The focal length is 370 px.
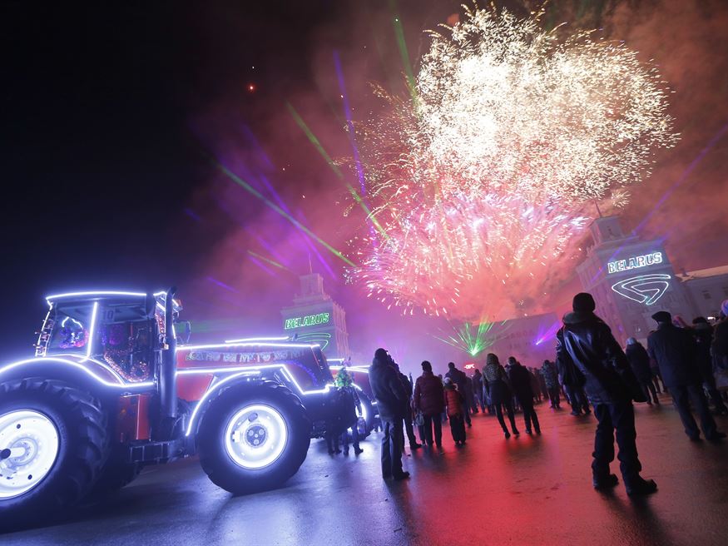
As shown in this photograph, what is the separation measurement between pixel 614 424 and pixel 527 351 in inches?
2528

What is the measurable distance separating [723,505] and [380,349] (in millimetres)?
4080

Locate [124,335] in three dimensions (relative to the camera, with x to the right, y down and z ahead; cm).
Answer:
(-416, 108, 638)

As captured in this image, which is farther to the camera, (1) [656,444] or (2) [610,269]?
(2) [610,269]

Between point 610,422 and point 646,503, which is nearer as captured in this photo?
point 646,503

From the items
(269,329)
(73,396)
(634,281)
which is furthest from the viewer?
(269,329)

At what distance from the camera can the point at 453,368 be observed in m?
11.6

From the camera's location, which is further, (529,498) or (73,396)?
(73,396)

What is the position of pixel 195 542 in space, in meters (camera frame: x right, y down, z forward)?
(-1.65, 2.62, 3.59)

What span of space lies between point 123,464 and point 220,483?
2.08m

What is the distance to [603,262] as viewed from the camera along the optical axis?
2534 inches

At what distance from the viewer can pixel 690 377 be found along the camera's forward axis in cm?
555

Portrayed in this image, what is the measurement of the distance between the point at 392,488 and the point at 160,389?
360 centimetres

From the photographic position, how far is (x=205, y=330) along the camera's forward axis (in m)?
63.3

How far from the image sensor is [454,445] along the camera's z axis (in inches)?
325

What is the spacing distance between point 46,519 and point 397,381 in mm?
5104

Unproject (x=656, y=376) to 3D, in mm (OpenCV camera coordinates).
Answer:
(9139, 3267, 11991)

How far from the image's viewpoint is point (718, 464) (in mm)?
4079

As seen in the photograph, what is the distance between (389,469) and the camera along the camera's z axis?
5629mm

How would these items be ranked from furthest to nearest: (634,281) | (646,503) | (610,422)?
(634,281), (610,422), (646,503)

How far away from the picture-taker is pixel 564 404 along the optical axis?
14788 millimetres

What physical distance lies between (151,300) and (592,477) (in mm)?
6283

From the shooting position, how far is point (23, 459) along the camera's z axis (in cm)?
492
